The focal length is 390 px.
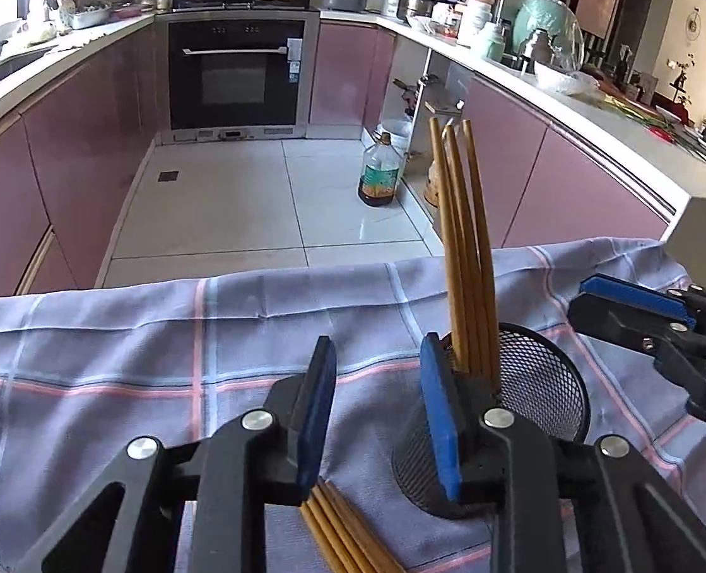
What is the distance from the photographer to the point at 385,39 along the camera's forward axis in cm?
178.5

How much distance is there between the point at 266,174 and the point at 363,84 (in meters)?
0.81

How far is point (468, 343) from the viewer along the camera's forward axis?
0.19 m

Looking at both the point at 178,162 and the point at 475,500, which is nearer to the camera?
the point at 475,500

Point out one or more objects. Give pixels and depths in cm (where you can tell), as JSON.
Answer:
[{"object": "oil bottle", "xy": [377, 173], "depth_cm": 168.2}, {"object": "checked cloth", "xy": [121, 355], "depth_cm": 25.2}, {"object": "black mesh cup", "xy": [537, 394]}]

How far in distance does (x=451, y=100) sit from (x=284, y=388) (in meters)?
1.61

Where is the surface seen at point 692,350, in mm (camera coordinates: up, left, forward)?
(-26, -117, 96)

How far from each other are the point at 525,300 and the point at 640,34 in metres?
4.55

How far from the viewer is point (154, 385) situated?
0.807 feet

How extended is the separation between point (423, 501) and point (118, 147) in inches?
65.31

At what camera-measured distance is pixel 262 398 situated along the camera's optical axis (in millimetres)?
252

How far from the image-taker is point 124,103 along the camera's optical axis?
4.373 feet

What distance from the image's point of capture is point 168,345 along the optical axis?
269 mm

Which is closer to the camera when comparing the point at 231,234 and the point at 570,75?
the point at 570,75

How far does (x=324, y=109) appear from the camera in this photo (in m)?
2.13

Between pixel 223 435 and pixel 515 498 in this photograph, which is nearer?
pixel 515 498

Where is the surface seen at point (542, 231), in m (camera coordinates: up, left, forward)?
(0.134, -0.485, 0.908)

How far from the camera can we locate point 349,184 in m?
1.92
